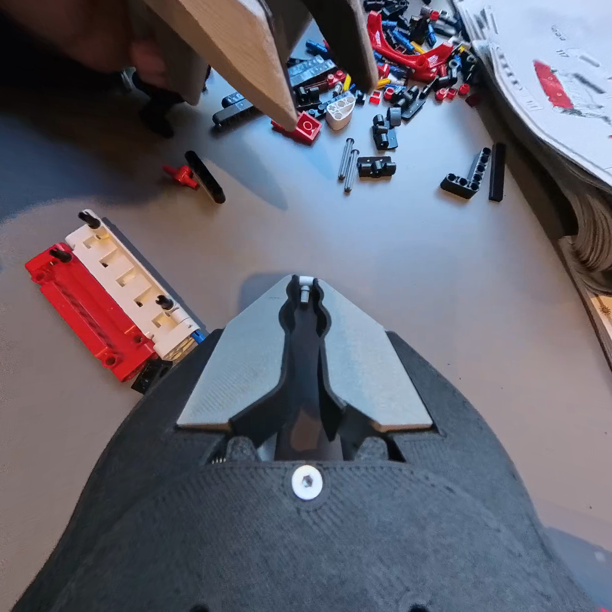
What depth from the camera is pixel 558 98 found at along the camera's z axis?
0.177m

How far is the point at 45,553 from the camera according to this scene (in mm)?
116

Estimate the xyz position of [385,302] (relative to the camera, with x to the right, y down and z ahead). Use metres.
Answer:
(0.048, -0.002, 0.156)

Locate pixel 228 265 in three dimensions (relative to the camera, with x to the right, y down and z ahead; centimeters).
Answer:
(-4.8, -2.4, 15.7)

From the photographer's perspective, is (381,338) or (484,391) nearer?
(381,338)

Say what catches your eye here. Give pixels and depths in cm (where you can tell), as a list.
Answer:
- small grey pin [304, 289]
- black connector [376, 166]: 17.0 cm
- red brick [306, 127]: 18.2 cm
- red connector [182, 175]: 16.2 cm
- black beam [205, 177]: 16.2 cm

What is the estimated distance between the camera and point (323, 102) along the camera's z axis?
0.193 m

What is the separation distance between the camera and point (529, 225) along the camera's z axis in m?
0.174

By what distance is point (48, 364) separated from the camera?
0.449ft

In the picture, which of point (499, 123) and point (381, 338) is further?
point (499, 123)

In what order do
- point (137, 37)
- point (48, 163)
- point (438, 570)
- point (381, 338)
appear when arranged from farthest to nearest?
point (48, 163), point (137, 37), point (381, 338), point (438, 570)

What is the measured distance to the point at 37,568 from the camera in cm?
11.5

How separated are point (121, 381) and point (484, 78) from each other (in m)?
0.328

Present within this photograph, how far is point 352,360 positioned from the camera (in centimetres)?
8.3

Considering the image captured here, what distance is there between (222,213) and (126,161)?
0.076m

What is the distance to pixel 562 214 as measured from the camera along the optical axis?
0.177 meters

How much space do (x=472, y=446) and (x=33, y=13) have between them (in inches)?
9.68

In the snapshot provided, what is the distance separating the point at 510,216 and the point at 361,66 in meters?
0.147
